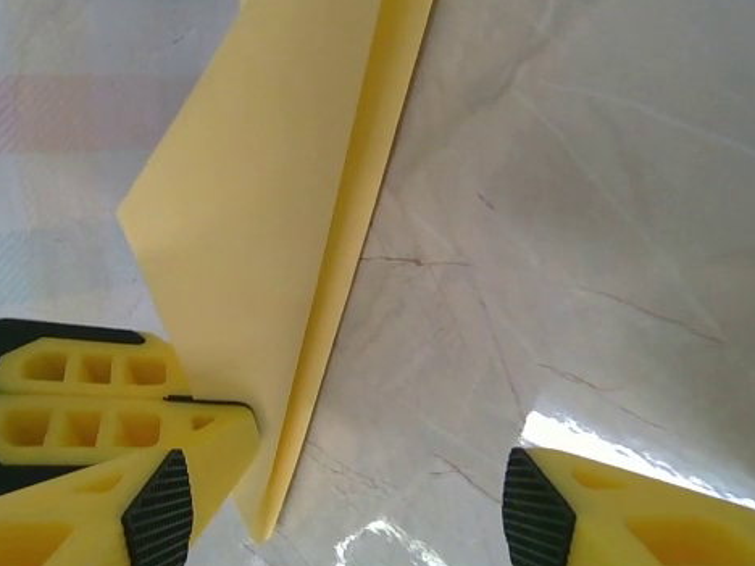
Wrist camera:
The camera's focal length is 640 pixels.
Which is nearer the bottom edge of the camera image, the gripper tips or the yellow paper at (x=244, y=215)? The gripper tips.
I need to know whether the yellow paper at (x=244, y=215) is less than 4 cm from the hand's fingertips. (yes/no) No.
